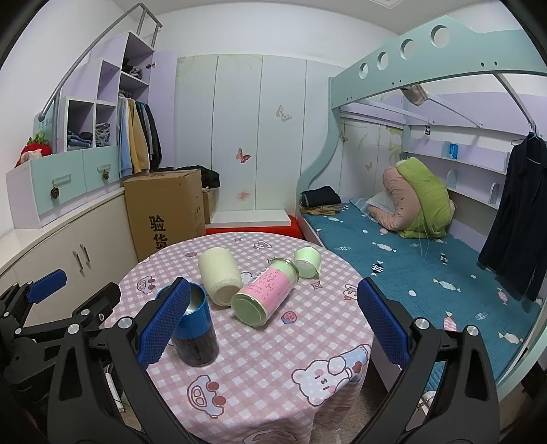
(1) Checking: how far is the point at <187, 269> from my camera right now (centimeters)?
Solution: Approx. 47 cm.
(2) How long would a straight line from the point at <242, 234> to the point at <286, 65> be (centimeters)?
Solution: Approx. 168 cm.
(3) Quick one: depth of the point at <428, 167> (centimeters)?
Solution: Approx. 150 cm.
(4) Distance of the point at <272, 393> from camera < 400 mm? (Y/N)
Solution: Y.
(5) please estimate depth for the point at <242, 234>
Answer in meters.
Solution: Approx. 0.68 m.
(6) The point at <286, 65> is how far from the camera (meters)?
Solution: Approx. 1.51 m.
